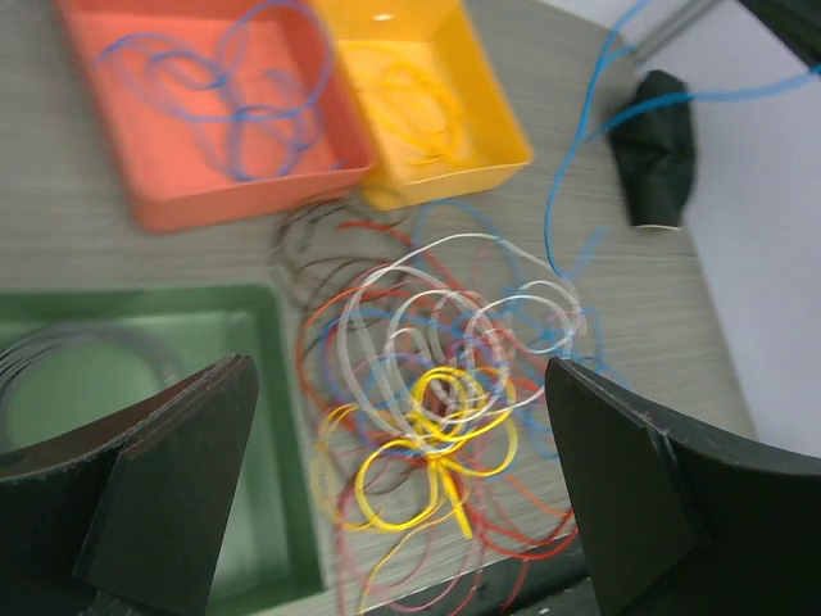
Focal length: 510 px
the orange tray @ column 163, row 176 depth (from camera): 38.0cm
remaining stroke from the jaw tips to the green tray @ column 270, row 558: 0.6cm
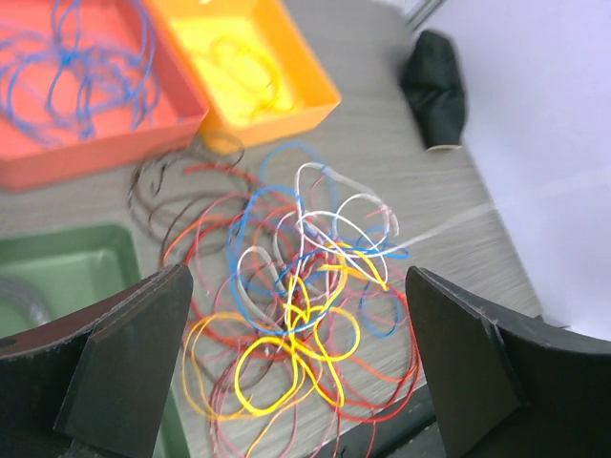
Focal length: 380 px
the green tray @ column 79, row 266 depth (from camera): 30.9cm
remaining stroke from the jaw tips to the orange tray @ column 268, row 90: 39.1cm
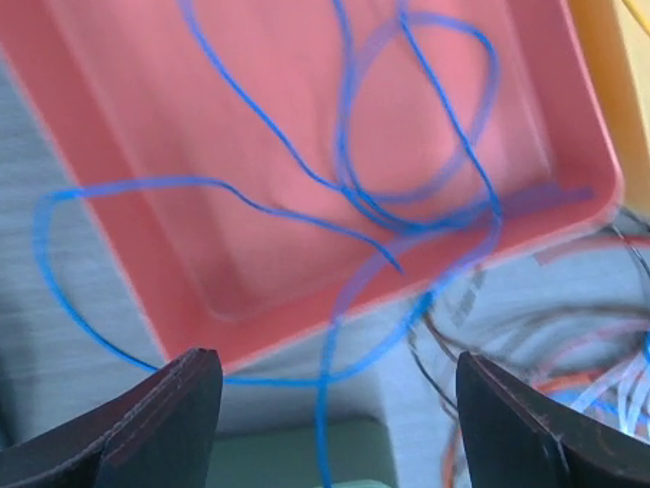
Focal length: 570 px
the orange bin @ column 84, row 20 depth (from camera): 23.6cm
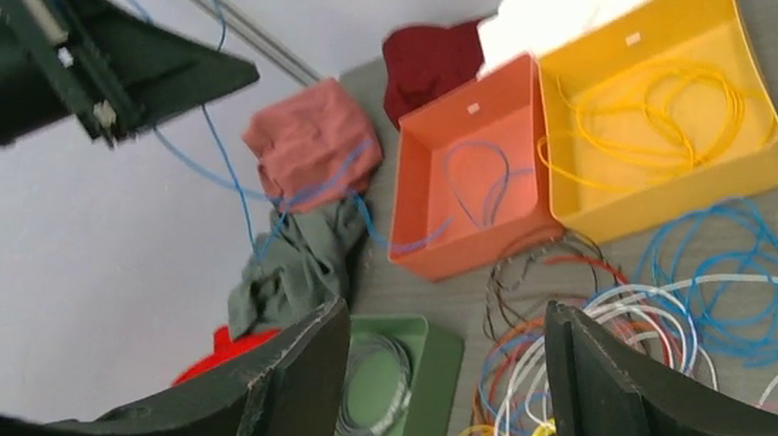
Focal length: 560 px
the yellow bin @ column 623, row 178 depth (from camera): 51.4cm
